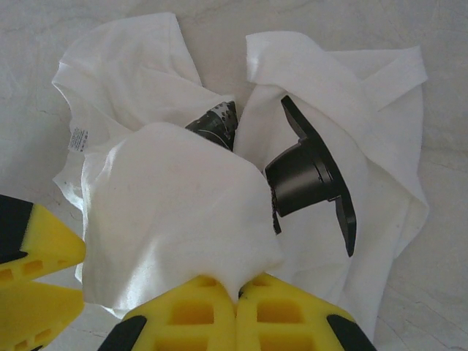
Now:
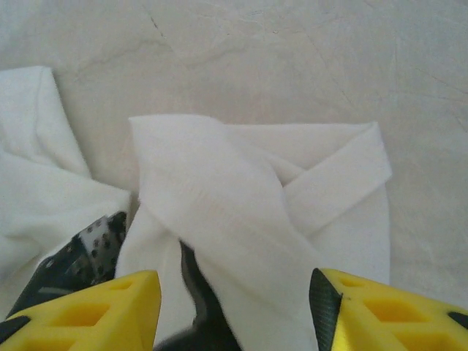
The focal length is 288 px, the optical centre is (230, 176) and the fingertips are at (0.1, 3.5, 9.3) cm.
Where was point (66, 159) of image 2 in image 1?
[188, 74]
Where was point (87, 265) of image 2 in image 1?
[221, 123]
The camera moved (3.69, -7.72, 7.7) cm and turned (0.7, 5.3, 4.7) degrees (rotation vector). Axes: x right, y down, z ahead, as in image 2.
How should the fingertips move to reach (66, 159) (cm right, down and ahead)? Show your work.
Same point in image 1: (188, 74)
Lens distortion: small
Corrected for the turn = (188, 74) rotated by (-0.7, -5.3, -4.7) degrees = (152, 81)
Shift in x = 152 - 66 = 86 px
Pixels from centre = 152 - 230 = -78 px
Depth = (focal length * move right - pixels from centre * move ahead) / shift = (288 * 3.69 - (-78) * 7.7) / 86 = (1062.72 - (-600.6)) / 86 = 1663.32 / 86 = 19.3 cm
Right of the camera = (x - centre x) * depth / focal length = (66 - 230) * 19.3 / 288 = -11.0 cm
Down from the camera = (y - centre y) * depth / focal length = (159 - 176) * 19.3 / 288 = -1.1 cm
From the fingertips = (right, down, depth) - fingertips = (-11.0, -1.1, 19.3) - (0.1, 3.5, 9.3) = (-11.1, -4.6, 10.0) cm
Would closing now pinch that exact spot? no
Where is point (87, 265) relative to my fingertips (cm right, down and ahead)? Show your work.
Same point in image 1: (221, 123)
Lens distortion: small
Corrected for the turn = (221, 123) rotated by (-0.7, -5.3, -4.7) degrees = (190, 128)
Shift in y = 128 - 265 = -137 px
Pixels from centre = 128 - 176 = -48 px
Depth = (focal length * move down - pixels from centre * move ahead) / shift = (288 * (-7.72) - (-48) * 7.7) / (-137) = (-2223.36 - (-369.6)) / (-137) = -1853.76 / (-137) = 13.5 cm
Right of the camera = (x - centre x) * depth / focal length = (87 - 230) * 13.5 / 288 = -6.7 cm
Down from the camera = (y - centre y) * depth / focal length = (265 - 176) * 13.5 / 288 = 4.2 cm
From the fingertips = (right, down, depth) - fingertips = (-6.7, 4.2, 13.5) - (0.1, 3.5, 9.3) = (-6.8, 0.7, 4.2) cm
Would closing now pinch that exact spot? no
